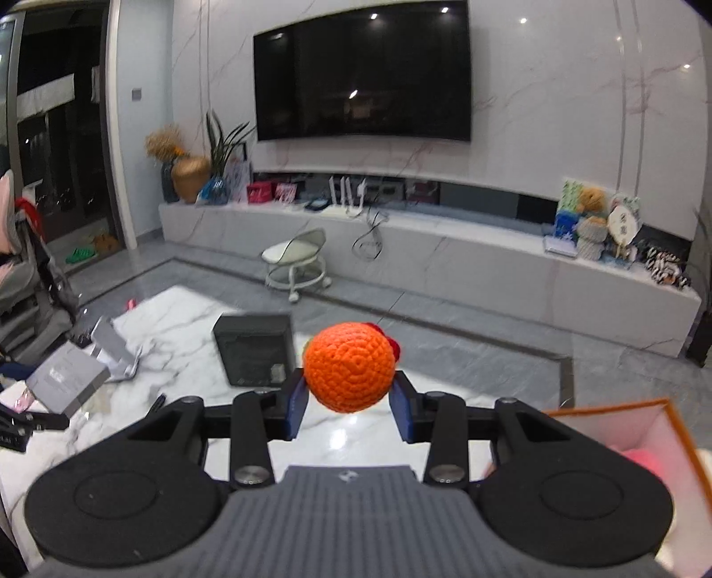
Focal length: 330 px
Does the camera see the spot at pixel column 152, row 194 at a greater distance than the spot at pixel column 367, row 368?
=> Yep
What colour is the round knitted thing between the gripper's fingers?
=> Bright orange
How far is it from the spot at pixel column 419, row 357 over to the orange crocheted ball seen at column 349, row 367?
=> ~1.07 metres
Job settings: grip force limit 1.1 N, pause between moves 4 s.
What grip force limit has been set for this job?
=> 1.1 N
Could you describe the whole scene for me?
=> In the foreground, a dark gripper pinches a round crocheted item over a shiny white table with grey veining, with a dark box-like object behind it and an open box at the right. Beyond the table is a grey tiled floor with a small wheeled seat. A large television hangs on the pale marble-look wall above a long ledge holding vases, a plant, a white router and a stuffed toy.
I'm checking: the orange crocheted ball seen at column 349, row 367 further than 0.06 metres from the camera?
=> Yep
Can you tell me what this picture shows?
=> A robot gripper holds a round crocheted object above a marble-patterned table in a living room with a wall-mounted TV.
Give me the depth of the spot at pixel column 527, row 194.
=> ~1.32 metres
